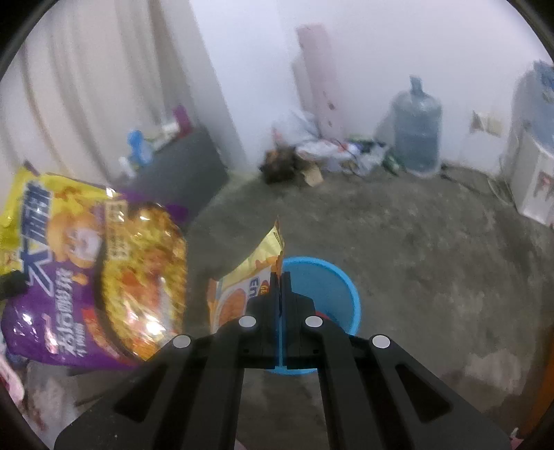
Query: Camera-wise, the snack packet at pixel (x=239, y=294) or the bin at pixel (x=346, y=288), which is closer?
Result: snack packet
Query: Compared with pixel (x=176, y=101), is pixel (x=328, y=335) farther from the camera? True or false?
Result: False.
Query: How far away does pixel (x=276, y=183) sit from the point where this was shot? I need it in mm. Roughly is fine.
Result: 1095
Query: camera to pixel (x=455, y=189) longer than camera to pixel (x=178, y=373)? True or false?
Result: True.
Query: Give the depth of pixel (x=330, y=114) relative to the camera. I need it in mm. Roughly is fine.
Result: 1026
